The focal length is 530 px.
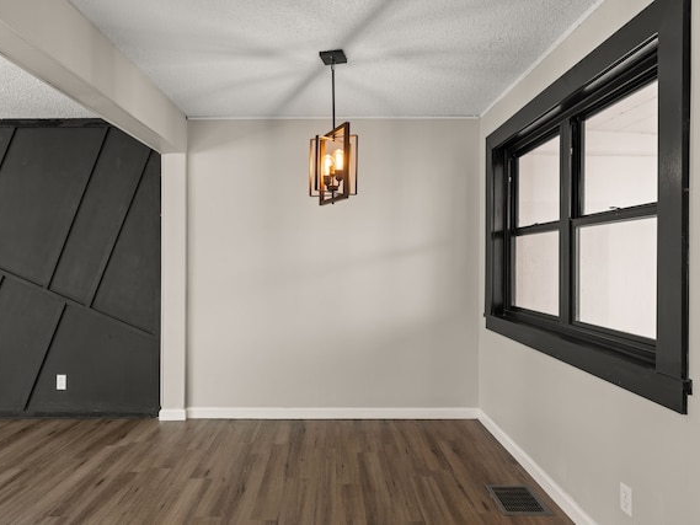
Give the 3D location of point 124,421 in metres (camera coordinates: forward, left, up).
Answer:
(4.48, 1.92, -1.35)

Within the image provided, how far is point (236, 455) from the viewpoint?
3.72m

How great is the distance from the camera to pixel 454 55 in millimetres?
3302

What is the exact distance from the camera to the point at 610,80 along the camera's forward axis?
2.63 meters

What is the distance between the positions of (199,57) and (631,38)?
237 cm

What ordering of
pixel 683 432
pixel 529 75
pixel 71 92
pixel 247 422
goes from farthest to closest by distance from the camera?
pixel 247 422 → pixel 529 75 → pixel 71 92 → pixel 683 432

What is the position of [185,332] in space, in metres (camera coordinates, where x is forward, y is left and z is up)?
(4.56, 1.43, -0.61)

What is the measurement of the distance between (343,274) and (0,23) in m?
3.05

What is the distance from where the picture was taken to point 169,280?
4534 millimetres

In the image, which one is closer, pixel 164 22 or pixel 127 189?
pixel 164 22

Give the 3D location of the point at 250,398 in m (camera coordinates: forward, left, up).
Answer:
(4.61, 0.87, -1.19)

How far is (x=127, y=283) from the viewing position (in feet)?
15.1

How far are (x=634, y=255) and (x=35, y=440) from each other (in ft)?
13.9

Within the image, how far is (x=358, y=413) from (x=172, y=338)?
1.73 metres

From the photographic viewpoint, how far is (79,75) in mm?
2702

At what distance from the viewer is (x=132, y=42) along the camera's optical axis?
3.05m

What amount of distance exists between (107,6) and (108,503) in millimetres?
2661

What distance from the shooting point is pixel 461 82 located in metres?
3.80

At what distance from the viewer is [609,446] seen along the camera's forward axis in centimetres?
252

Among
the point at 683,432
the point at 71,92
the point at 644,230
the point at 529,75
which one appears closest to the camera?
the point at 683,432

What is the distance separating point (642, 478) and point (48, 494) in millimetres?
3127

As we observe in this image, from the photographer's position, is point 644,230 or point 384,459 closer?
point 644,230

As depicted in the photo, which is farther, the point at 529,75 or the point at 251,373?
the point at 251,373
